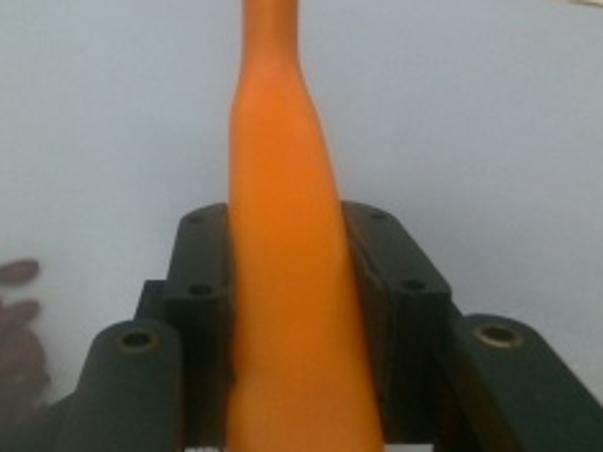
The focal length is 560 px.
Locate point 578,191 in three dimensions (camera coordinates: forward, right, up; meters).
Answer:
(0.213, 0.099, 0.013)

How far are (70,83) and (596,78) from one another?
0.789 feet

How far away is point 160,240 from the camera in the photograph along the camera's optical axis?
0.652 ft

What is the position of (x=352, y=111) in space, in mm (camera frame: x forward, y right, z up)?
(245, 21, 49)

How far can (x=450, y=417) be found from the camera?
0.074 metres

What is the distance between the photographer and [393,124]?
0.239 m

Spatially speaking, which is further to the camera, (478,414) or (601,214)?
(601,214)

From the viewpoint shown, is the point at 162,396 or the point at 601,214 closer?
the point at 162,396

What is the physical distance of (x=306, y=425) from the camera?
74 millimetres

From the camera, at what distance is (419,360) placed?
3.11 inches

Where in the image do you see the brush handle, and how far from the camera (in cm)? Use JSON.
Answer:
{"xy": [293, 242], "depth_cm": 8.9}

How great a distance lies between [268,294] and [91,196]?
0.152 metres

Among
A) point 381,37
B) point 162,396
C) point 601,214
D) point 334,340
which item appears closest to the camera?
point 162,396

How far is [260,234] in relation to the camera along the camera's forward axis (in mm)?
89

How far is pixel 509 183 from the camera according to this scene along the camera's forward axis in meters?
0.216

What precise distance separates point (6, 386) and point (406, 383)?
13.4cm

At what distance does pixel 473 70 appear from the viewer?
261 mm

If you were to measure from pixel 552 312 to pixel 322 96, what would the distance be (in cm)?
12.9
